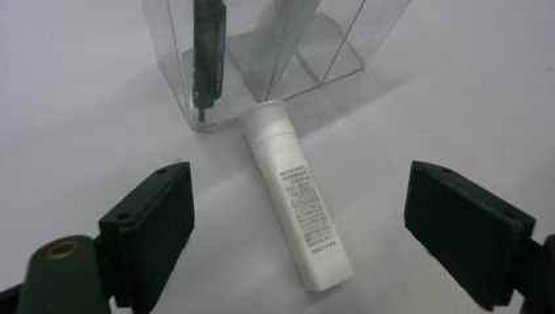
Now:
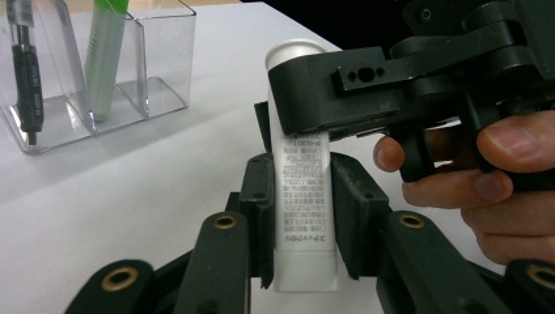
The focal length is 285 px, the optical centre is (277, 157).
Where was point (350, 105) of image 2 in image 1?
moved
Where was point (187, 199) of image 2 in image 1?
[378, 218]
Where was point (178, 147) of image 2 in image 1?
[359, 133]
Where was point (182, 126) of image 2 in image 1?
[361, 98]
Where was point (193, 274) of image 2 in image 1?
on the gripper
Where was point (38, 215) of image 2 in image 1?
[218, 221]
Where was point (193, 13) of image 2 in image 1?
out of view
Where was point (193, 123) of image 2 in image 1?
[372, 95]
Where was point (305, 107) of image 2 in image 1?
moved
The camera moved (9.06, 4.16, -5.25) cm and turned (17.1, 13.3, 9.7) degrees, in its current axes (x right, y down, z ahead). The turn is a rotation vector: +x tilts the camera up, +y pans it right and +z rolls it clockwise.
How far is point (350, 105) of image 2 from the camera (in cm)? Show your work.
In image 1: it moved, so can't triangulate
Depth ≈ 7.9 cm
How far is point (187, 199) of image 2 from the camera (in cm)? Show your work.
In image 1: (378, 218)
Lens distortion: small
With the camera's turn undone = (378, 218) rotated by (-17.1, -13.3, -9.7) degrees = (331, 295)
Parallax in x = 331 - 187 = 144 px
Pixels from centre = 331 - 277 = 54 px
Depth = (focal length × move right - pixels from centre × move ahead) / parallax = (285 × 9.06 - 54 × (-5.25)) / 144 = (2582.1 - (-283.5)) / 144 = 2865.6 / 144 = 19.9 cm
